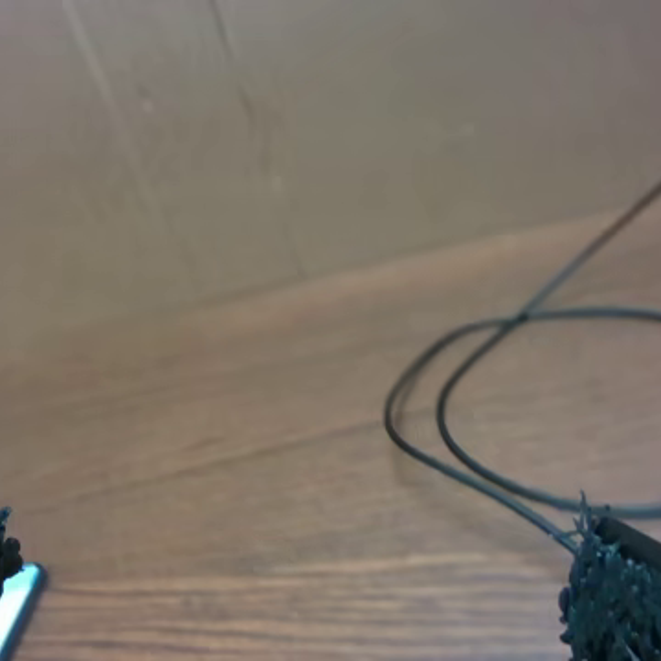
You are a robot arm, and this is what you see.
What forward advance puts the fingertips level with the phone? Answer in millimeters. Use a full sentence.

For the fingertips to be even with the phone, the arm must advance 181 millimeters.

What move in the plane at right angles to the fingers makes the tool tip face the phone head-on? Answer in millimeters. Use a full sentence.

In the plane at right angles to the fingers, the tool must move to align with the phone by 165 millimeters to the left and 223 millimeters down.

